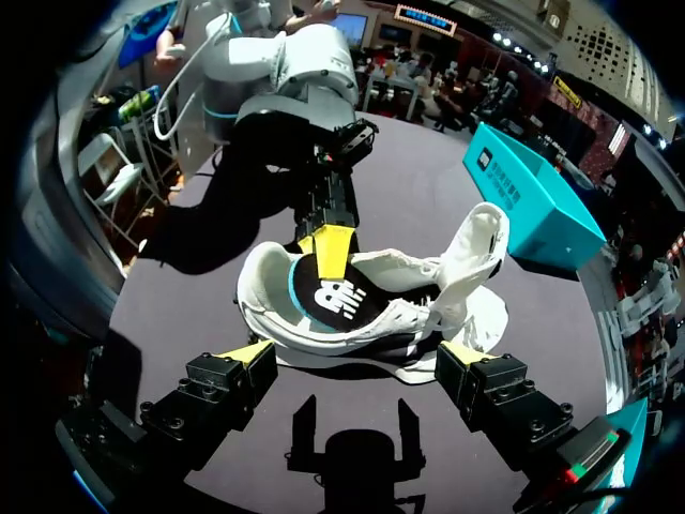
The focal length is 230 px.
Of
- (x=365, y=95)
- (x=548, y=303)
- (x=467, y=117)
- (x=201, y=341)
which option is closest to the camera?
(x=201, y=341)

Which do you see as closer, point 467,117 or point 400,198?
point 400,198

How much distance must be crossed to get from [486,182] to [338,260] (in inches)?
18.74

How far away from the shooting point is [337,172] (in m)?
0.168

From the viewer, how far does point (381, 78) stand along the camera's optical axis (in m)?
1.740

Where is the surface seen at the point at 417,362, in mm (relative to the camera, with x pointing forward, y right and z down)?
(192, 57, 93)

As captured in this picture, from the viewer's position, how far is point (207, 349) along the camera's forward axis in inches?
7.49

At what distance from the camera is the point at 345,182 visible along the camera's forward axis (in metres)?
0.170

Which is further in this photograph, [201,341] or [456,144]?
[456,144]

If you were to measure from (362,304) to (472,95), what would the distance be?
10.375ft

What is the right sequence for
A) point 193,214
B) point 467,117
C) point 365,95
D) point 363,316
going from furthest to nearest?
point 467,117 > point 365,95 > point 193,214 > point 363,316

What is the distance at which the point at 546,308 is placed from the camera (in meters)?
0.309

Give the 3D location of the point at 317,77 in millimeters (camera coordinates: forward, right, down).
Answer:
(169, -41, -189)

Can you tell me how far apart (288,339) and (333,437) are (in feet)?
0.380

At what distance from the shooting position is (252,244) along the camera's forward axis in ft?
0.916

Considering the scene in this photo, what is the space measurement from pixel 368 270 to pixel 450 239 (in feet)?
0.778

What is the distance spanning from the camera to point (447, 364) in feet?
0.311

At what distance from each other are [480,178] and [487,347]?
1.480 feet

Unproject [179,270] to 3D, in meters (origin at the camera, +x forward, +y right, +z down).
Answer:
(0.233, -0.239, 0.009)

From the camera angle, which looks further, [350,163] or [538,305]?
[538,305]

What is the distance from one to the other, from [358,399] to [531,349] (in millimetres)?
279

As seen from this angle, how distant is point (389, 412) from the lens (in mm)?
192

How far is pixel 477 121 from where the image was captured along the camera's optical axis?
3438 mm
